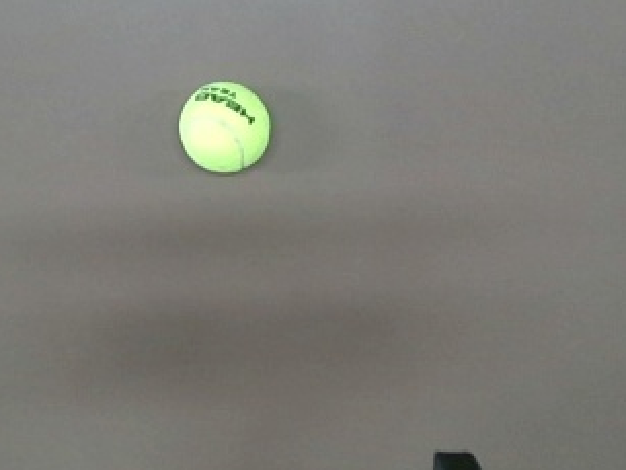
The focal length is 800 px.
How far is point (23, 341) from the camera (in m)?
0.646
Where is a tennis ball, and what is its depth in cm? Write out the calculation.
Location: (224, 115)
Edge pixels: (179, 128), (269, 128)
Size in pixels = 269 - 179 = 90 px
Real size: about 6.5 cm
Depth = focal length * real size / size in pixels = 800 * 6.5 / 90 = 57.8 cm
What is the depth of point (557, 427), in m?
0.657
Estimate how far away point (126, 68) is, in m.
0.607
